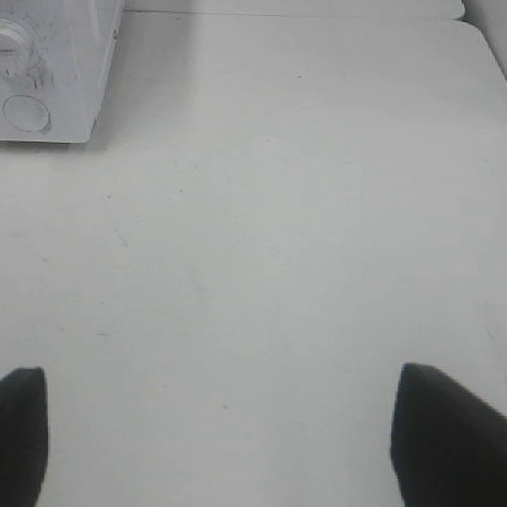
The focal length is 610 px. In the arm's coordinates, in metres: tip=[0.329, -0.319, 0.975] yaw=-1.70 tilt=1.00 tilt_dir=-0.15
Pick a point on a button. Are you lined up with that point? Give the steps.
Button: at (26, 113)
Going straight down, the gripper lands: below the image
Gap right in the image ≈ -0.139 m
Gap up in the image ≈ 0.335 m
Image right, in the arm's axes = (cos(yaw), sin(yaw)) = (cos(-1.70), sin(-1.70)) = (-0.129, -0.992)
Image up, in the arm's axes = (-sin(yaw), cos(yaw)) = (0.992, -0.129)
Move = gap right × image right + gap up × image up = -0.139 × (-0.129, -0.992) + 0.335 × (0.992, -0.129) = (0.350, 0.095) m
Goal = tip + move = (0.329, -0.319) + (0.350, 0.095) = (0.679, -0.224) m
Length of the move = √(0.350² + 0.095²) = 0.363 m
Lined up (within 0.02 m)? 0.363 ≥ 0.02, so no
